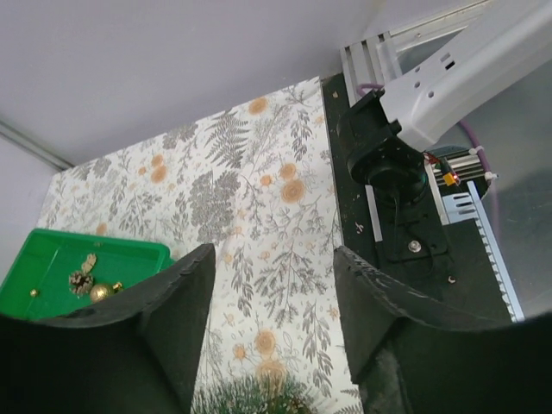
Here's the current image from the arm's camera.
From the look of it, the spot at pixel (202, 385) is 17.3 in from the camera.
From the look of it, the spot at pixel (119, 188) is 27.8 in from the camera.
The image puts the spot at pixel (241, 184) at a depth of 22.4 in.
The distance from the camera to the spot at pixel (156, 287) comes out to 3.7 in.
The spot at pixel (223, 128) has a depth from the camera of 25.8 in.
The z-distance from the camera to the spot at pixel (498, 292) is 13.7 in.
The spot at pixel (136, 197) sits 26.4 in from the camera.
